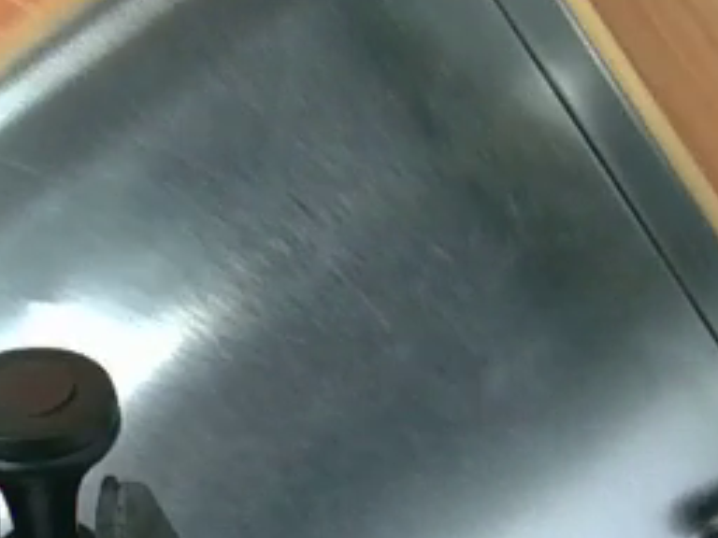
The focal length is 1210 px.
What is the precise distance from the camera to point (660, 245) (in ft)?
0.76

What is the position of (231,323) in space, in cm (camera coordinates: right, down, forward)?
(-2.4, 1.0, 22.5)

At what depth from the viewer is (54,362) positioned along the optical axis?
0.13m

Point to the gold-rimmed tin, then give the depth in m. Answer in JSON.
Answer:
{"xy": [377, 250], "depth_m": 0.226}

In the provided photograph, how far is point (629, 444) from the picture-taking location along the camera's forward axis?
0.779 ft

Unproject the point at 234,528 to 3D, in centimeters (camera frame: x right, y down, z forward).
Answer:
(-2.4, 5.0, 23.2)

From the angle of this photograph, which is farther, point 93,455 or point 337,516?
point 337,516

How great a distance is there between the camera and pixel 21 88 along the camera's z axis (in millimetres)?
215

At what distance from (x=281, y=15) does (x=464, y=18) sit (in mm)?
32

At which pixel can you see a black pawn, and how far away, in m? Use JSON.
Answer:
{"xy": [35, 410], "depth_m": 0.127}

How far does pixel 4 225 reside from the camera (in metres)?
0.22

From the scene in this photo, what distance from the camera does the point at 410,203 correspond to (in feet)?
0.74

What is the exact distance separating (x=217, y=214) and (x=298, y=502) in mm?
58

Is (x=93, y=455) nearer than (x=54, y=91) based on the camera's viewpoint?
Yes

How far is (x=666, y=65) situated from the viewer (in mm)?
230

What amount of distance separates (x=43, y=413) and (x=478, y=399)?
4.75 inches

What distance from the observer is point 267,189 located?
0.22m

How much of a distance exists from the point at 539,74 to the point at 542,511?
8.1 centimetres
